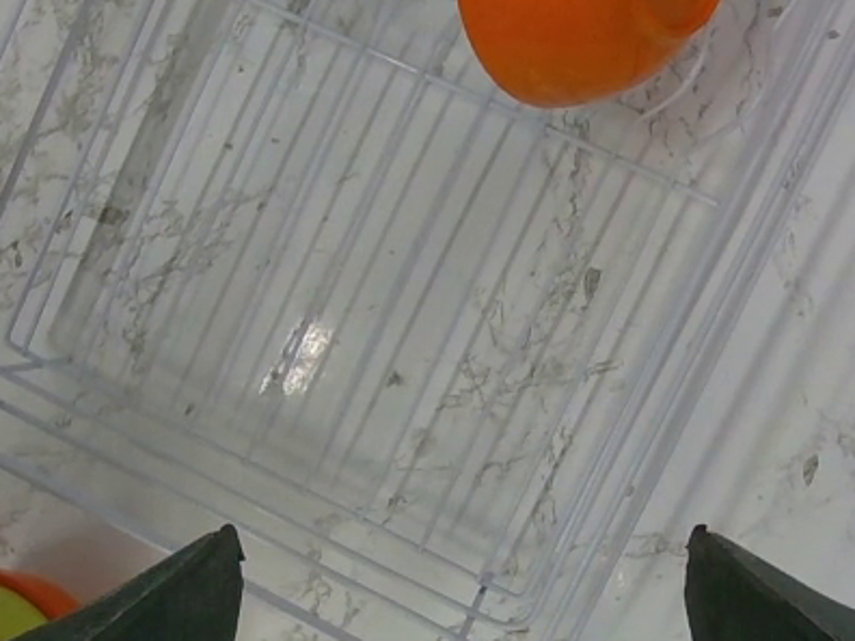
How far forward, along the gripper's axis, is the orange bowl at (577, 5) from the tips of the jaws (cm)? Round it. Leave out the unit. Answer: 21
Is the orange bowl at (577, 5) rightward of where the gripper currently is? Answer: Yes
